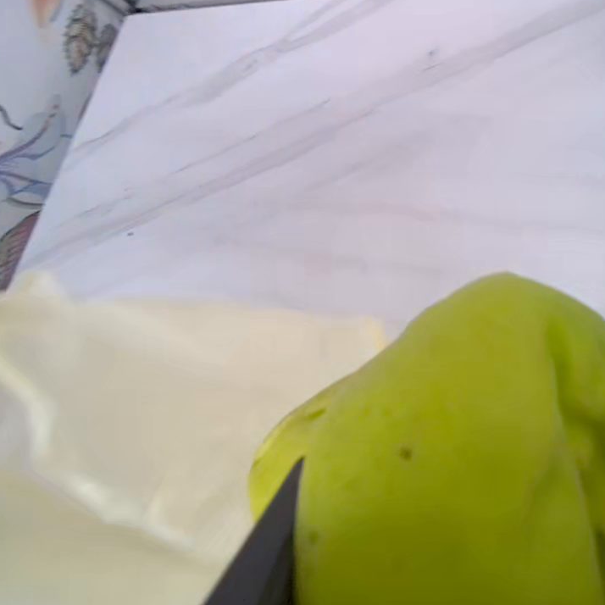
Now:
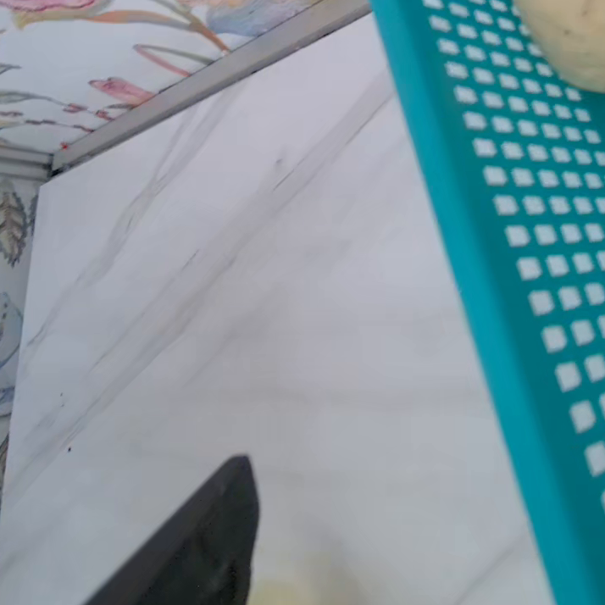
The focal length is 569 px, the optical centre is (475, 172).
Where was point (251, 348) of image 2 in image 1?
[376, 176]
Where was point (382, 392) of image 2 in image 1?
[500, 218]
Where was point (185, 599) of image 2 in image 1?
on the gripper
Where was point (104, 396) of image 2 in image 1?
[189, 194]
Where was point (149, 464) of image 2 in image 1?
[239, 250]
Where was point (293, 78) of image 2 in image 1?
out of view
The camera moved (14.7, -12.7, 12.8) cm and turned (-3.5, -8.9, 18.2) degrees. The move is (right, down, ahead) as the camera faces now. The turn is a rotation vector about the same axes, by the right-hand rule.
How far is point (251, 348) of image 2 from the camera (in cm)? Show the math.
Same point in image 1: (376, 176)
Lens distortion: small, but non-square pixels can throw off triangulation
Depth ~ 39.6 cm
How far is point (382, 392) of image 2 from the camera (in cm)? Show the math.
Same point in image 1: (500, 218)
Lens distortion: small, but non-square pixels can throw off triangulation
Depth ~ 31.8 cm
